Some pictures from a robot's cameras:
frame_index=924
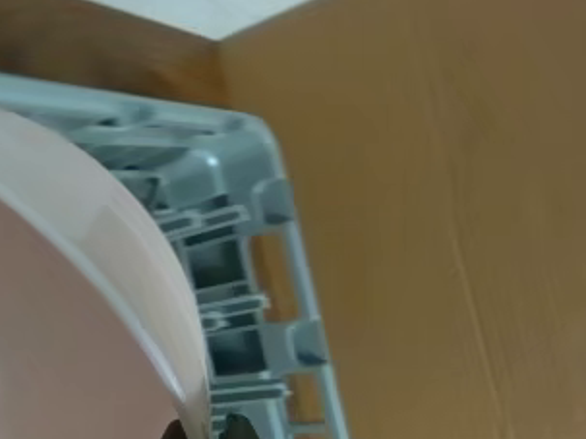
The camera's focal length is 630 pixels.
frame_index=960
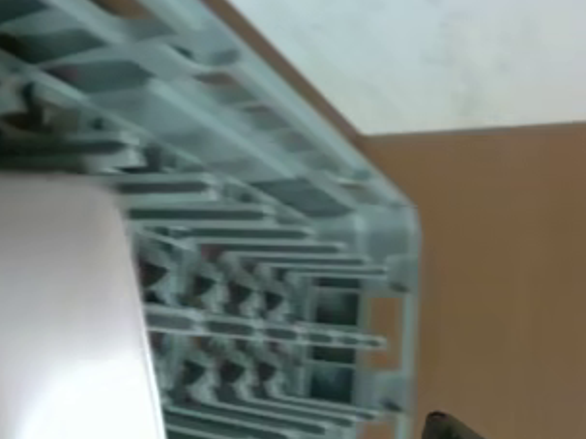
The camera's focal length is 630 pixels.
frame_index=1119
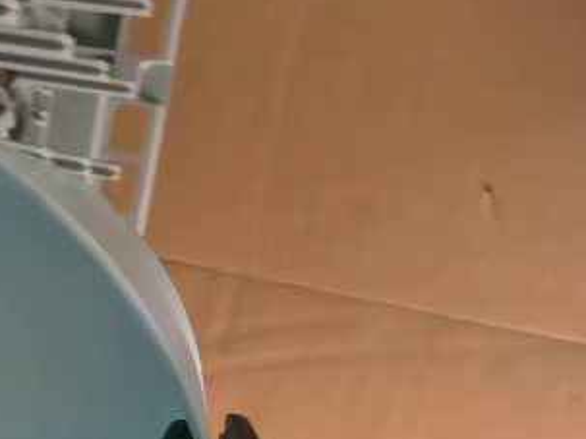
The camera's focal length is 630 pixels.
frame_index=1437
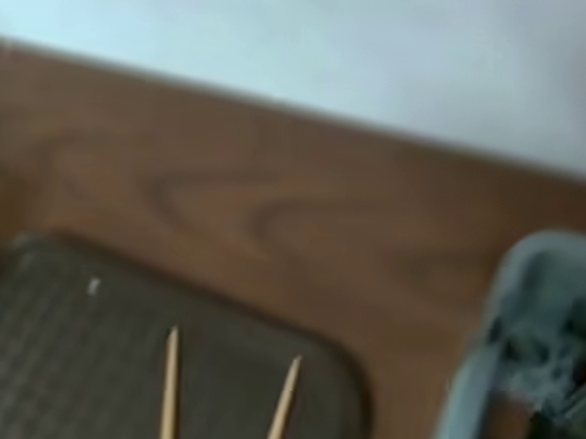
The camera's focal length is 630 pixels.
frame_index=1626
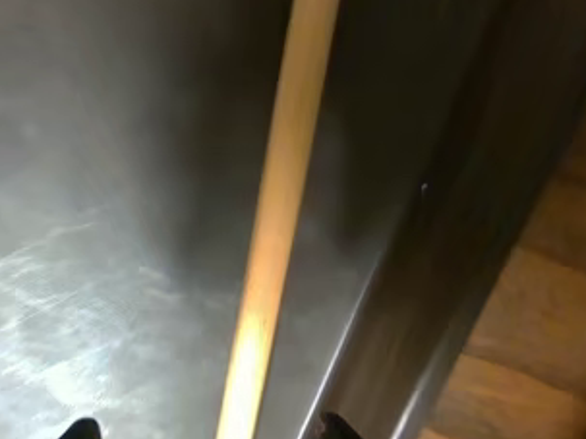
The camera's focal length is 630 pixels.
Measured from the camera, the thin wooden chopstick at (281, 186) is 0.11 m away.
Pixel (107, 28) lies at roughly 0.10 m from the camera.
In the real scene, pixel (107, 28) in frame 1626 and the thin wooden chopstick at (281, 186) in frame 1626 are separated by 0.04 m, point to point.
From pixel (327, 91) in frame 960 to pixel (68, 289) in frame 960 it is 0.49 m.
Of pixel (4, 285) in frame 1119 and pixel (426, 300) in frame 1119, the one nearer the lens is pixel (4, 285) in frame 1119.
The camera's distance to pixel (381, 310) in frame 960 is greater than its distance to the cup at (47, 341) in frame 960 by 0.39 m.
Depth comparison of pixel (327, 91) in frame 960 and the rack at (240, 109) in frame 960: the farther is pixel (327, 91) in frame 960.
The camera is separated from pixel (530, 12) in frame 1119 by 0.58 m.
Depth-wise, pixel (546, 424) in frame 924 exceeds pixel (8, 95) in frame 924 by 0.29 m.
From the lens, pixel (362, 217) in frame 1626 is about 0.12 m away.
